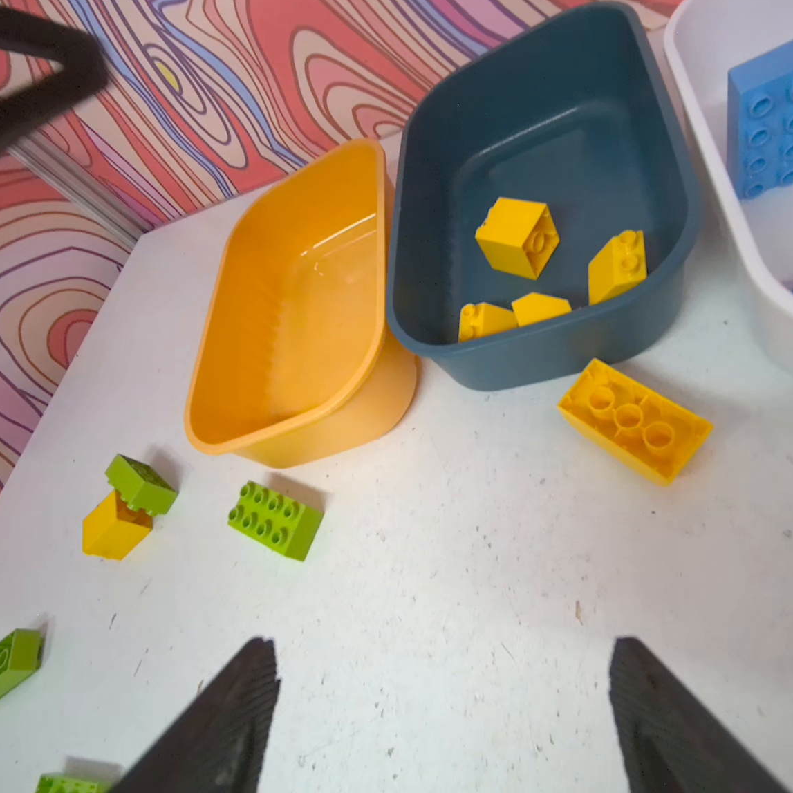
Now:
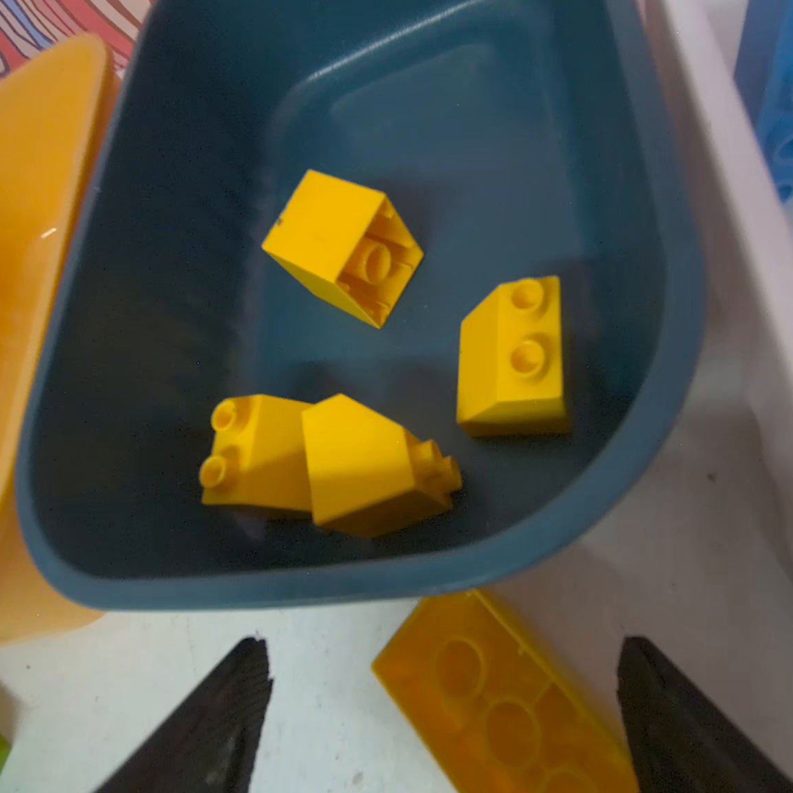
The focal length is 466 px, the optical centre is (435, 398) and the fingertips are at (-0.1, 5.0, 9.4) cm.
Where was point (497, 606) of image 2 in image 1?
[620, 371]
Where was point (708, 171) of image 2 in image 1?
[704, 171]
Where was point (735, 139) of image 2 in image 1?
[716, 165]
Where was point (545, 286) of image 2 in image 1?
[636, 234]
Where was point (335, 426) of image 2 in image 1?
[532, 304]
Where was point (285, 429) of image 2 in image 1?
[497, 316]
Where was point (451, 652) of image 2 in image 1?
[598, 392]
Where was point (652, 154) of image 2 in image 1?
[682, 166]
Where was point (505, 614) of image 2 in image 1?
[625, 375]
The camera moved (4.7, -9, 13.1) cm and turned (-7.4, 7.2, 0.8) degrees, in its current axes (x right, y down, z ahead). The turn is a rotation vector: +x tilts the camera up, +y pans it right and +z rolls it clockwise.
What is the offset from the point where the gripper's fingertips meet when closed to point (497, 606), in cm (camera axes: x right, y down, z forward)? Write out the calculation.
Match in image 1: (620, 371)
Lens distortion: small
Without the rotation = (620, 371) rotated by (7.4, -7.2, -0.8) degrees = (557, 310)
Disparity in y = 310 - 606 = -296 px
Pixels from centre = 310 - 398 = -88 px
Depth = (focal length * move down - pixels from centre * move ahead) / disparity = (466 * (-9) - (-88) * 13.1) / (-296) = (-4194 - (-1152.8)) / (-296) = -3041.2 / (-296) = 10.3 cm
Right of the camera ≈ 1.4 cm
Down from the camera ≈ 4.3 cm
From the fingertips = (right, down, depth) - fingertips = (1.4, 4.3, 10.3) - (-0.1, 5.0, 9.4) = (1.5, -0.7, 0.9) cm
Between the fingers? maybe
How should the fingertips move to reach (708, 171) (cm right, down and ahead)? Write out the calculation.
Match in image 1: (704, 171)
Lens distortion: small, but non-square pixels can throw off triangulation
Depth by eye ≈ 8.0 cm
Right of the camera ≈ 4.7 cm
Down from the camera ≈ -3.7 cm
From the fingertips = (right, down, depth) - fingertips = (4.7, -3.7, 8.0) - (-0.1, 5.0, 9.4) = (4.8, -8.7, -1.4) cm
Between the fingers? no
